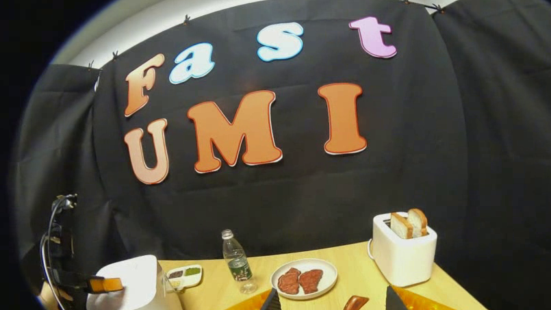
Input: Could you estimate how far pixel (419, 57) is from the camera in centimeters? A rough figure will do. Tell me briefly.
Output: From the lens, pixel (419, 57) is about 69 cm away.
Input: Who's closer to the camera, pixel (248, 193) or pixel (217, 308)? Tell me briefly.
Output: Between pixel (248, 193) and pixel (217, 308), the one closer to the camera is pixel (217, 308).
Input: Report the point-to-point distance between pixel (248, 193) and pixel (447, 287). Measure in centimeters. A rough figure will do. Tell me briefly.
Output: distance from pixel (248, 193) to pixel (447, 287) is roughly 73 cm
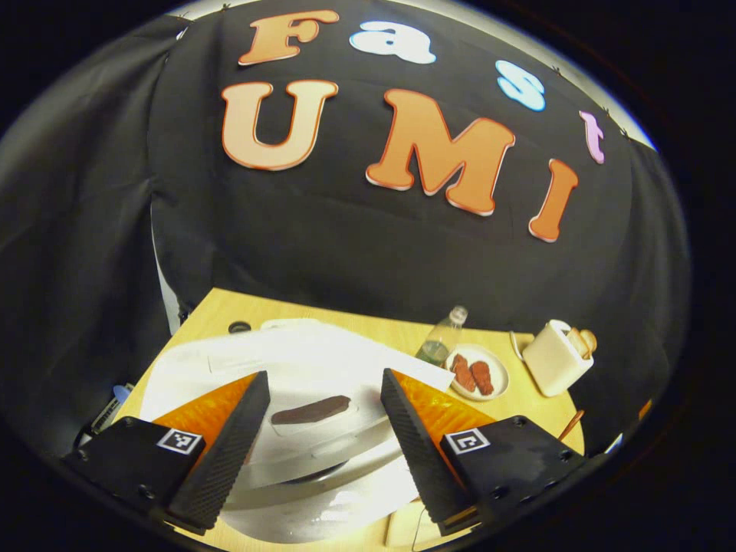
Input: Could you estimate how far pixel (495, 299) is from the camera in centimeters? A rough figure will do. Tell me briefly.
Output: From the lens, pixel (495, 299) is about 77 cm away.
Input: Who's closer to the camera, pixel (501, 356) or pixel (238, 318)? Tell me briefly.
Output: Between pixel (501, 356) and pixel (238, 318), the one closer to the camera is pixel (238, 318).
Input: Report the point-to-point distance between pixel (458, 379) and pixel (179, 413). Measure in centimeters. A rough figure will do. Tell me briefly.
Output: distance from pixel (458, 379) to pixel (179, 413) is roughly 61 cm
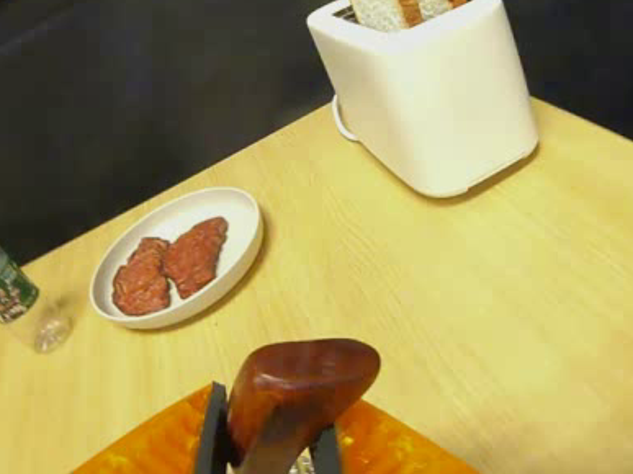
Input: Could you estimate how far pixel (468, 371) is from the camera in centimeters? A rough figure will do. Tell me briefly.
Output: From the lens, pixel (468, 371) is about 30 cm away.
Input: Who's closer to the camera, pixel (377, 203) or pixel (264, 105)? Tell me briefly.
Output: Between pixel (377, 203) and pixel (264, 105), the one closer to the camera is pixel (377, 203).
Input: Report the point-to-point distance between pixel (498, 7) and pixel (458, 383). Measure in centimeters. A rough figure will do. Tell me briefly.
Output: distance from pixel (498, 7) to pixel (458, 383) is roughly 28 cm
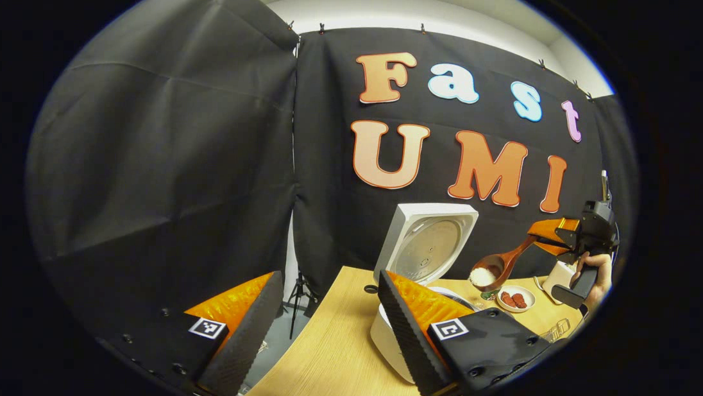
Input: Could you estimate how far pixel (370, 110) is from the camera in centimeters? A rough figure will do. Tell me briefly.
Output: From the lens, pixel (370, 110) is about 86 cm away.
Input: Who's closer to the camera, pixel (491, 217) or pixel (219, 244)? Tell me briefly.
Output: Between pixel (491, 217) and pixel (219, 244), the one closer to the camera is pixel (219, 244).
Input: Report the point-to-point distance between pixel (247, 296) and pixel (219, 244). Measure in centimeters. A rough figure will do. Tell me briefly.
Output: distance from pixel (247, 296) to pixel (219, 244) is roughly 58 cm
